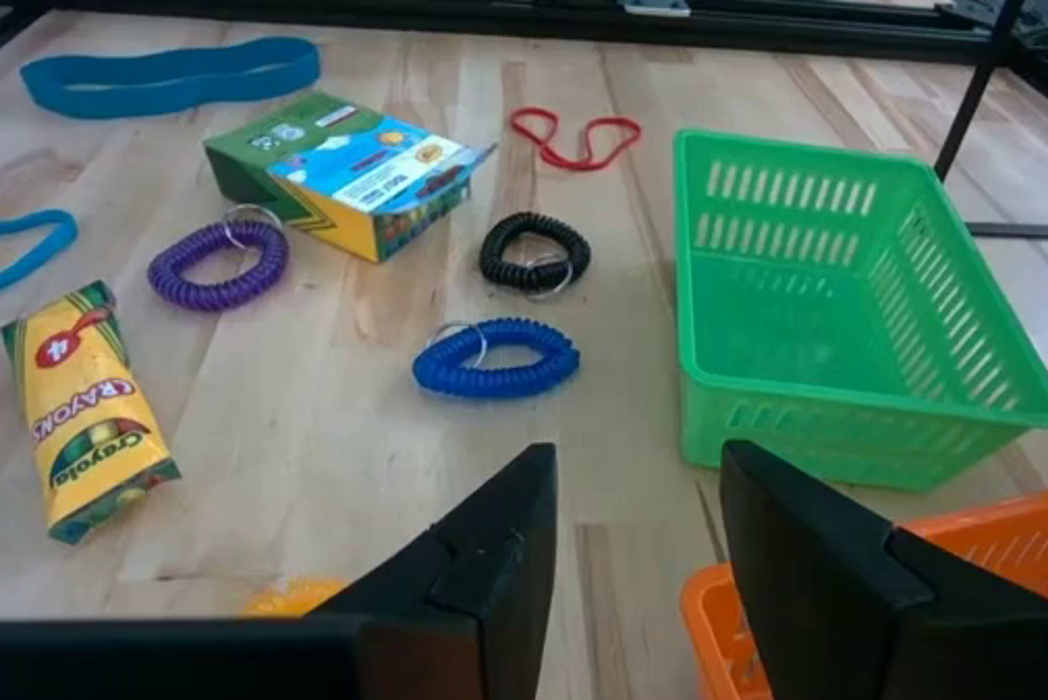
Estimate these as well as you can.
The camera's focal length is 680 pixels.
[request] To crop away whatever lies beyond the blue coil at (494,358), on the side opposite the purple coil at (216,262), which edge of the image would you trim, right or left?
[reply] right
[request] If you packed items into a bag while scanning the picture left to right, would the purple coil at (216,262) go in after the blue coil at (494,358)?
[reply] no
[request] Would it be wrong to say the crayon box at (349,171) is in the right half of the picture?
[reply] yes
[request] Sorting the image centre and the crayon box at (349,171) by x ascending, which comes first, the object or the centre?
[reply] the object
